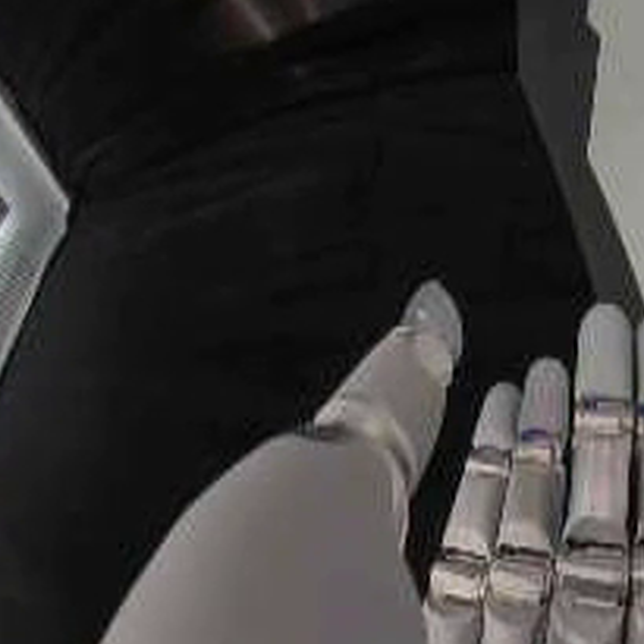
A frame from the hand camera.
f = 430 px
Query: Tell me how far into the scene the point at (x=7, y=592) sits, measured from the camera.
Result: 87.1 cm
Query: Tell me how far into the scene the point at (x=629, y=92) sits, measured from the camera.
Result: 26.5 cm
Query: Tell me how far into the scene the point at (x=48, y=199) sits, measured from the camera.
Result: 174.2 cm
